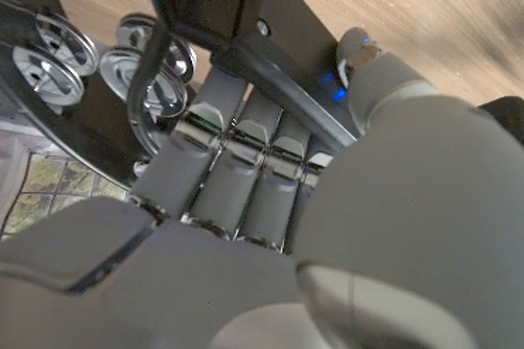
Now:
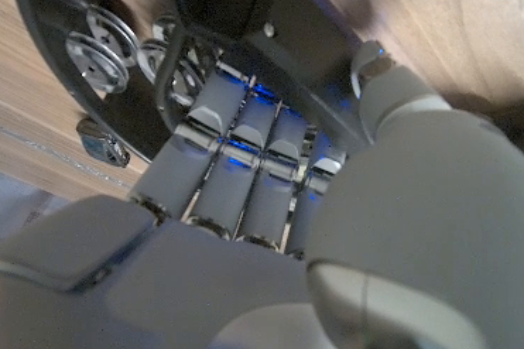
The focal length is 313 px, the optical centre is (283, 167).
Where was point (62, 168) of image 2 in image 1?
out of view
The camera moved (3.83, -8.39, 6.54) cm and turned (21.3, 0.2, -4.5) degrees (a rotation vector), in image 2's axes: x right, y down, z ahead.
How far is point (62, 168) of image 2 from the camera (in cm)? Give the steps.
Match in image 1: out of view, so can't triangulate
Estimated depth: about 43.7 cm
